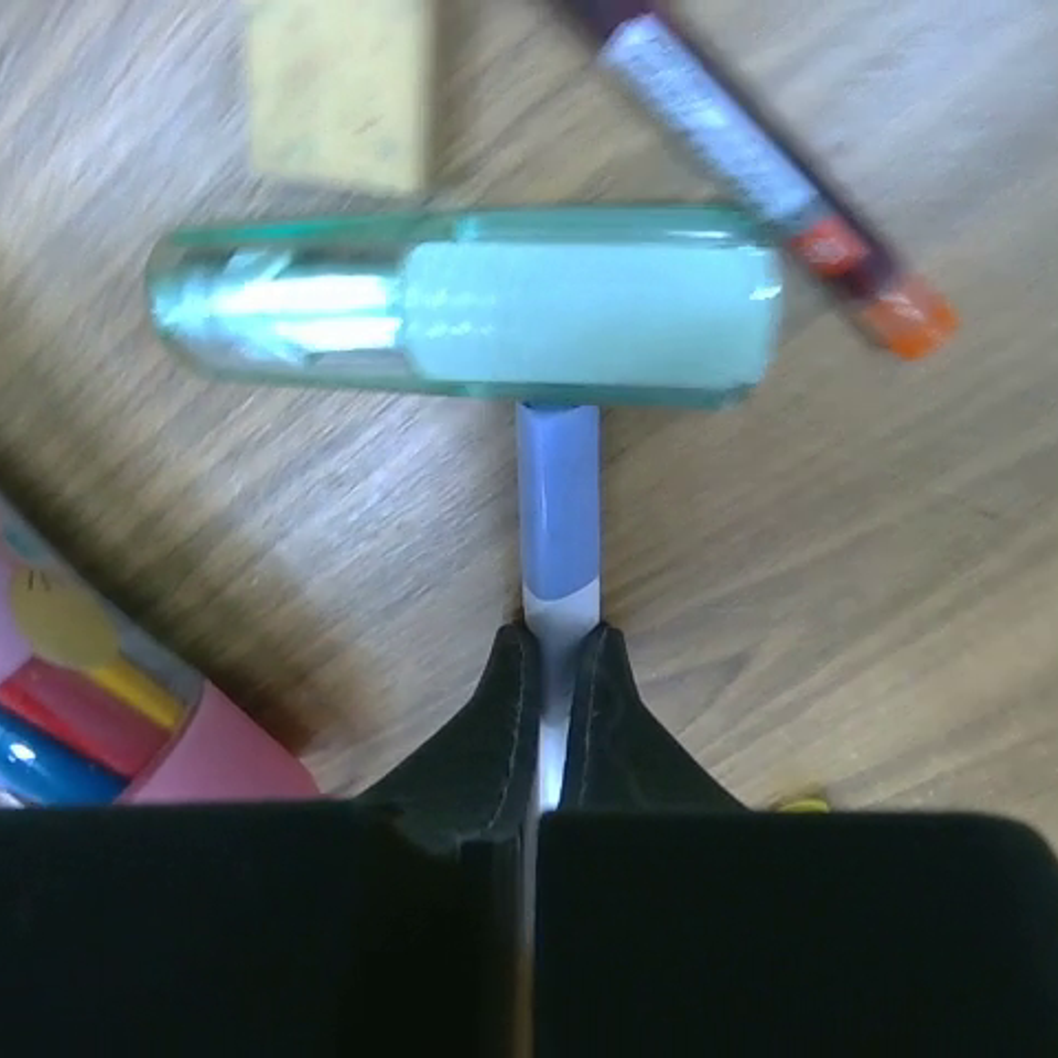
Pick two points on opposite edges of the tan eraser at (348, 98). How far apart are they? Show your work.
Actual size ~ 2.2 cm
Opposite edges: (247, 98), (430, 98)
Apparent size = 430 - 247 = 183 px
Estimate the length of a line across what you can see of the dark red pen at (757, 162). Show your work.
Actual size ~ 1.1 cm
Opposite edges: (728, 191), (786, 134)
Apparent size = sqrt((786 - 728)**2 + (191 - 134)**2) = 81 px
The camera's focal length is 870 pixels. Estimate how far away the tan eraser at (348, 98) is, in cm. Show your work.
Distance from the camera = focal length * actual size / apparent size = 870 * 2.2 / 183 = 10.5 cm
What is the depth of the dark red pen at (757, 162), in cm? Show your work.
Distance from the camera = focal length * actual size / apparent size = 870 * 1.1 / 81 = 11.8 cm
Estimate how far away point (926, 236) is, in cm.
12.0
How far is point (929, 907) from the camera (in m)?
0.032
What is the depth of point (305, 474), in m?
0.140
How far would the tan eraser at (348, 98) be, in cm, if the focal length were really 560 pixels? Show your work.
Distance from the camera = focal length * actual size / apparent size = 560 * 2.2 / 183 = 6.7 cm
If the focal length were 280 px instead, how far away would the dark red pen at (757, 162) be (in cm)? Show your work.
Distance from the camera = focal length * actual size / apparent size = 280 * 1.1 / 81 = 3.8 cm
